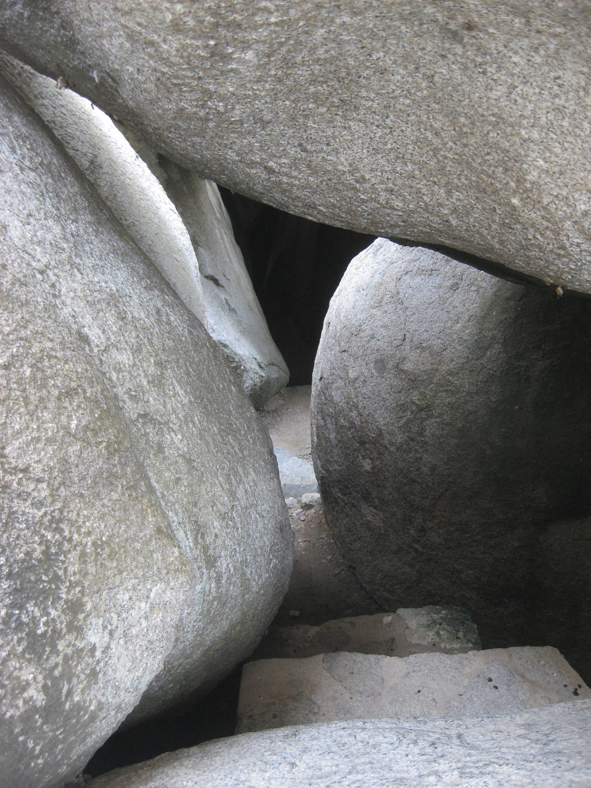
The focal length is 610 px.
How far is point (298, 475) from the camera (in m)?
3.16
